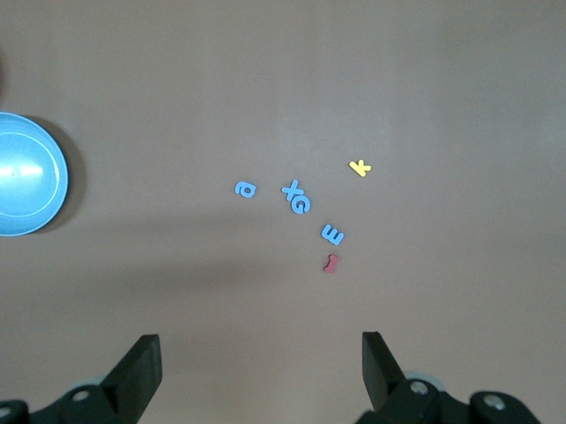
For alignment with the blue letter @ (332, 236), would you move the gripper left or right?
Hmm, right.
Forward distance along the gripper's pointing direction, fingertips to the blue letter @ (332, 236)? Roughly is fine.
Around 43 centimeters to go.
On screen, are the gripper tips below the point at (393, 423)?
No.
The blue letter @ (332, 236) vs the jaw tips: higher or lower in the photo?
In the photo, the blue letter @ (332, 236) appears higher than the jaw tips.
